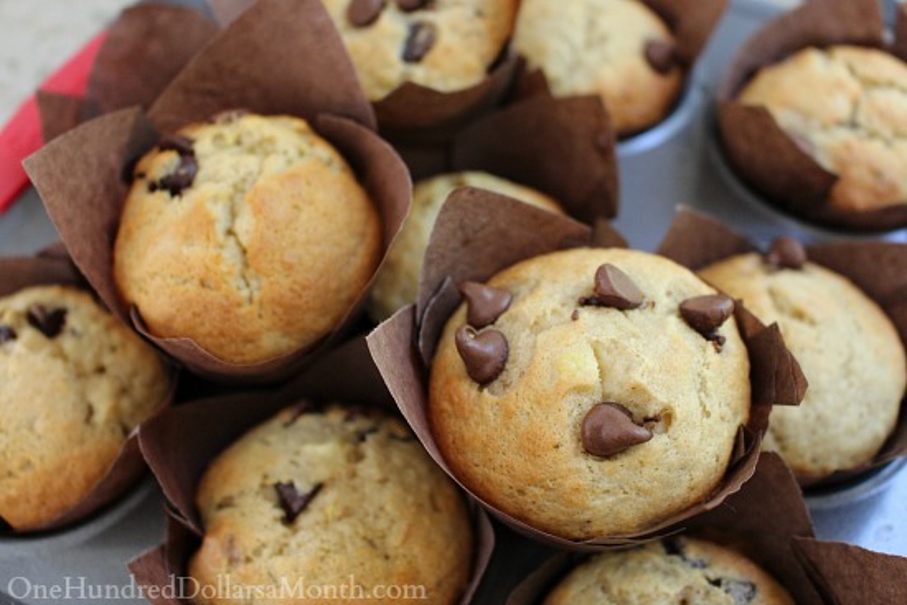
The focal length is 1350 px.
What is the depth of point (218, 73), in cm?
33.1
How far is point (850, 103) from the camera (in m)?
0.368
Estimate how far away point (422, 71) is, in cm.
34.1
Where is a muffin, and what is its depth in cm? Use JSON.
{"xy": [589, 391], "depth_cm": 26.9}
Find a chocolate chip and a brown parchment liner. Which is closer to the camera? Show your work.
Chocolate chip: at (610, 431), depth ≈ 26.1 cm
Brown parchment liner: at (497, 248), depth ≈ 31.0 cm
Compare the depths: 26.1 < 31.0
Answer: chocolate chip
